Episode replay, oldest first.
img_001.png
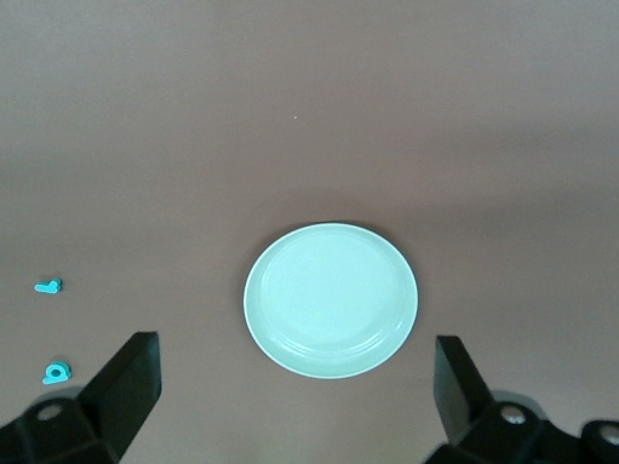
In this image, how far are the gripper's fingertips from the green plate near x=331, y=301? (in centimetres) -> 40.1
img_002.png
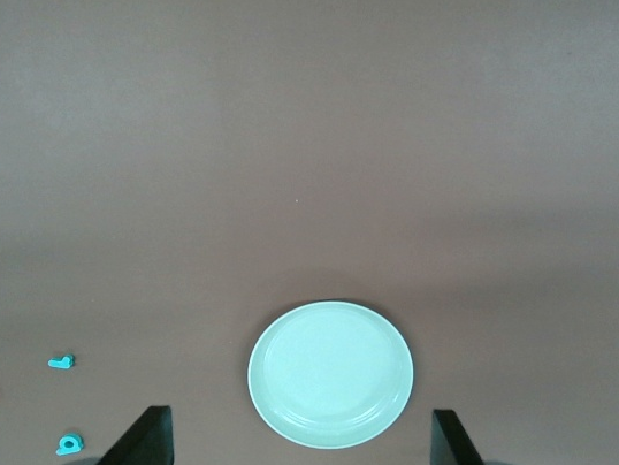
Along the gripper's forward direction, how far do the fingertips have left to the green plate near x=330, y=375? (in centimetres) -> 37.7
